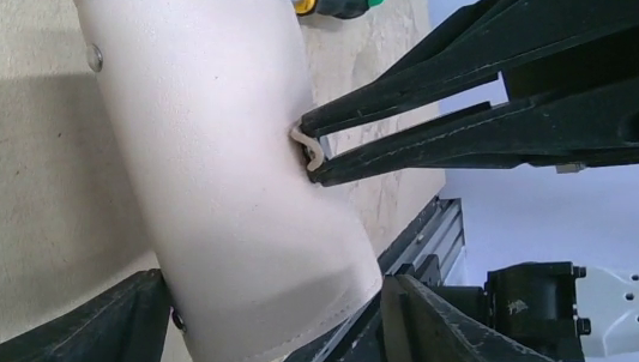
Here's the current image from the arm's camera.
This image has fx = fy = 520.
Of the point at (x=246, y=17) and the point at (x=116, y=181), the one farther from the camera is the point at (x=116, y=181).
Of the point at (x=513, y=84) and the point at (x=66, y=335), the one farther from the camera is the point at (x=513, y=84).
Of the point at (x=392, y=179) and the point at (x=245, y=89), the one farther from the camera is the point at (x=392, y=179).
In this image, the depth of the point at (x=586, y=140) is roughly 0.13 m.
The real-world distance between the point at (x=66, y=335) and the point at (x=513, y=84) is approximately 0.12 m.
